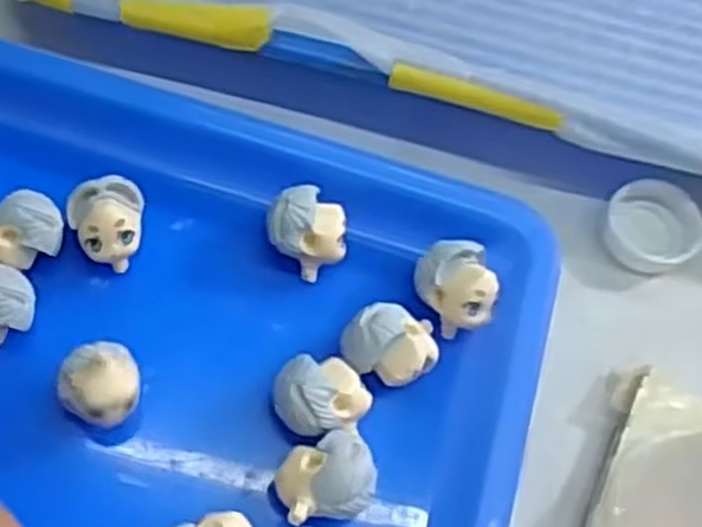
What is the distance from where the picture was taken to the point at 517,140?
0.336 metres

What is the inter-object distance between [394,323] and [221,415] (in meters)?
0.060

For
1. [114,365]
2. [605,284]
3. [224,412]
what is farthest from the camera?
[605,284]

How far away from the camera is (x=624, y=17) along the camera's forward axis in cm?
36.8

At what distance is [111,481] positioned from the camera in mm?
273

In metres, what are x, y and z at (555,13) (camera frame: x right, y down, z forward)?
(0.076, -0.095, 0.361)

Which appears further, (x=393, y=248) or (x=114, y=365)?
(x=393, y=248)

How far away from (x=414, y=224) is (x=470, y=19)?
0.095 m

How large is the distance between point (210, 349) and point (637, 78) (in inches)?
7.36

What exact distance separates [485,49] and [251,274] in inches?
4.87

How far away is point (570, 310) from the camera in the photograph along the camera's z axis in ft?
1.066

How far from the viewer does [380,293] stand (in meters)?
0.301

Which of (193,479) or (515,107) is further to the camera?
(515,107)

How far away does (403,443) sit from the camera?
28.9cm

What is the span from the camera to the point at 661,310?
0.325m

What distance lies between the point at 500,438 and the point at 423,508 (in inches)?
1.30

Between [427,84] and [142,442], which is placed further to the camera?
[427,84]

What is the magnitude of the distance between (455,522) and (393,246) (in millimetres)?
87

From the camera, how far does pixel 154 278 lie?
29.4 centimetres

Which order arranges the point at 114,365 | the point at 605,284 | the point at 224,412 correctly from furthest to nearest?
the point at 605,284
the point at 224,412
the point at 114,365

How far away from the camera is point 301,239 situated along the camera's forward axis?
28.8 cm

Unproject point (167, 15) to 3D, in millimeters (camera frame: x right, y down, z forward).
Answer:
(-62, -83, 301)

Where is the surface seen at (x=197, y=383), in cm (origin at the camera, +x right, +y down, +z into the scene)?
(-4.9, 3.8, 28.6)
